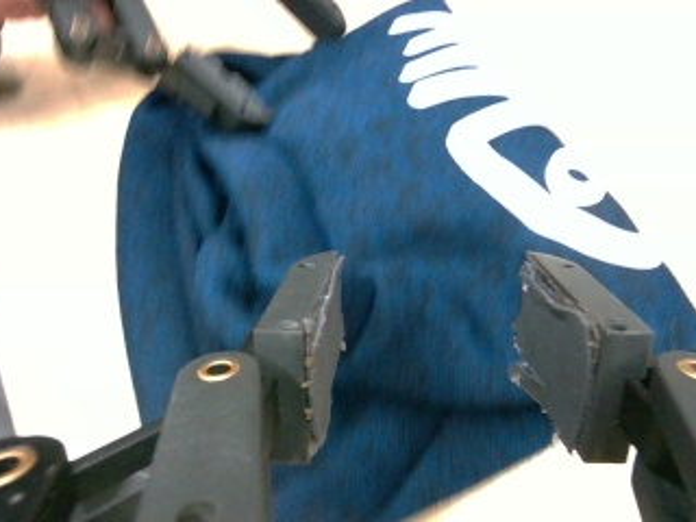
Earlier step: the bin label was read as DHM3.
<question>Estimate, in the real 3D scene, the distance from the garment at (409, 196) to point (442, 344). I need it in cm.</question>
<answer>5cm</answer>
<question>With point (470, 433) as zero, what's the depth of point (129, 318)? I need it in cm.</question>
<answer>4cm</answer>
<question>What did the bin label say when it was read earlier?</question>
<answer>DHM3</answer>
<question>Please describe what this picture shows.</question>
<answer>An open dark grey gripper with worn jaws is over a rumpled blue cloth with a white printed design, and part of another dark gripper or arm is at the top left.</answer>
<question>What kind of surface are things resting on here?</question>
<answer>A plain, pale, flat surface</answer>
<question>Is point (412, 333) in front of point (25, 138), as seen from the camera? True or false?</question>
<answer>True</answer>
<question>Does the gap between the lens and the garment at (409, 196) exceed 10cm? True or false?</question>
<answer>True</answer>
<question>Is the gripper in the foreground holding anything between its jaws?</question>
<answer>No, its jaws are open</answer>
